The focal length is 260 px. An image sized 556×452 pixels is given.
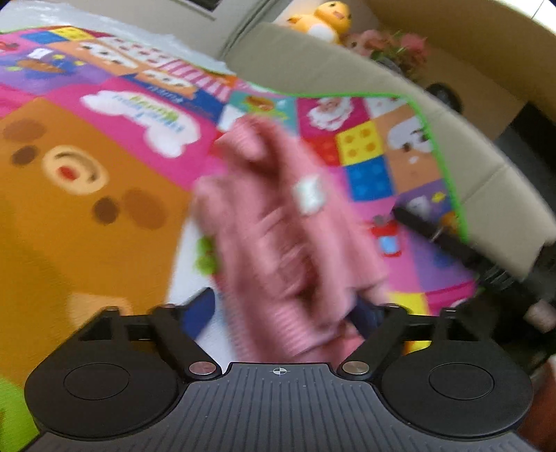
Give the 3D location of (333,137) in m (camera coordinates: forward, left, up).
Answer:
(0.587, -0.125, 0.227)

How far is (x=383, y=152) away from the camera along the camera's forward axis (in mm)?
506

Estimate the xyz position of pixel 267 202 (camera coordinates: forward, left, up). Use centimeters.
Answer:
(16.4, 0.8, 1.9)

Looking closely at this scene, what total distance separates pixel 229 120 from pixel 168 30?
1774mm

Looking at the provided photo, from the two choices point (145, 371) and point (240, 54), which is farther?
point (240, 54)

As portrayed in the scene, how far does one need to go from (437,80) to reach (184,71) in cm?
111.6

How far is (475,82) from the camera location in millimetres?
796

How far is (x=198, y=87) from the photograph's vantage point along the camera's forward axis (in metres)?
0.483

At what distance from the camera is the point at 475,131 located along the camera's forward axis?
1.296ft

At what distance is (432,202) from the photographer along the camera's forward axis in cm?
42.2

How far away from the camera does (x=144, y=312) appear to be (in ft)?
0.394

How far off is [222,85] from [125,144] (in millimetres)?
563

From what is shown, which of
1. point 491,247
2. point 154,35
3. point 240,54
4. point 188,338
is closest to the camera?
point 188,338

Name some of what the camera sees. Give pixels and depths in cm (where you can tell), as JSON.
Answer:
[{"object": "beige sofa", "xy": [313, 62], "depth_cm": 70.8}, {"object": "pink ribbed garment", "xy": [278, 222]}, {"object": "yellow plush toy", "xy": [326, 21], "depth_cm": 96.2}, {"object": "colourful play mat", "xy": [104, 226], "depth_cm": 13.2}, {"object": "white label", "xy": [309, 194]}]

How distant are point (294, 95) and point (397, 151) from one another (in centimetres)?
37.5

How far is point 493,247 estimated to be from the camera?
0.343 metres

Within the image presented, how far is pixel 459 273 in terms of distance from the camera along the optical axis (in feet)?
1.206

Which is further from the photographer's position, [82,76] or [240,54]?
[240,54]
